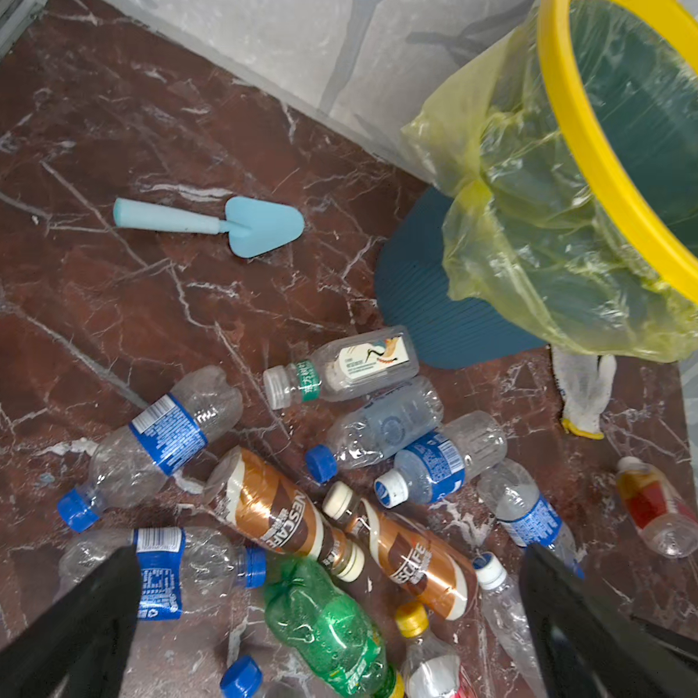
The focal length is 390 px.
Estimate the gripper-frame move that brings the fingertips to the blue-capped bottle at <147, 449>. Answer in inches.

left 5.6 in; down 4.8 in; forward 7.3 in

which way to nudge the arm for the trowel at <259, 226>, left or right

left

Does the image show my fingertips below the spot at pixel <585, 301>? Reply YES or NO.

YES

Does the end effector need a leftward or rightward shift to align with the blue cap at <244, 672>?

left

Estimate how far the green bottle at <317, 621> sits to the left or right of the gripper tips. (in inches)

left 0.3 in

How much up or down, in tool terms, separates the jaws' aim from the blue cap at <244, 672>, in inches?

down 10.5 in

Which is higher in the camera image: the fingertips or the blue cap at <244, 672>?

the fingertips

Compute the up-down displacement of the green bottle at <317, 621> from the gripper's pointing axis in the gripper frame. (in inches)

down 9.8 in

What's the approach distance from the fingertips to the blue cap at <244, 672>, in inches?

4.3 in

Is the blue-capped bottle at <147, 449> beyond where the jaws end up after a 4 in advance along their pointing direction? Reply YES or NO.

YES

